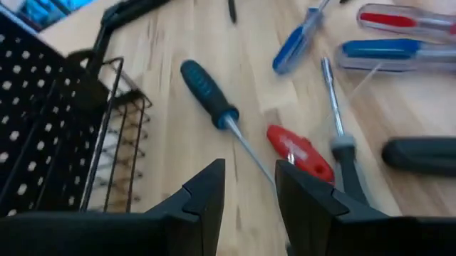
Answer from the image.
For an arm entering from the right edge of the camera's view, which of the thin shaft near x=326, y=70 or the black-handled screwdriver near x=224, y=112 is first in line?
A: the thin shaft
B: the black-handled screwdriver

A

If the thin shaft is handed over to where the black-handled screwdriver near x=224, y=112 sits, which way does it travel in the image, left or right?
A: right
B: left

B

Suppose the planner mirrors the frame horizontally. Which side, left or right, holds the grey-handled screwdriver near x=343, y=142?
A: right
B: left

B

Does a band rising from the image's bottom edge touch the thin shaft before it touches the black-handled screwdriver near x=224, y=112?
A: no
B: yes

A

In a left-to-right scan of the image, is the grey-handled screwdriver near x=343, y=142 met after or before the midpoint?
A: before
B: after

B

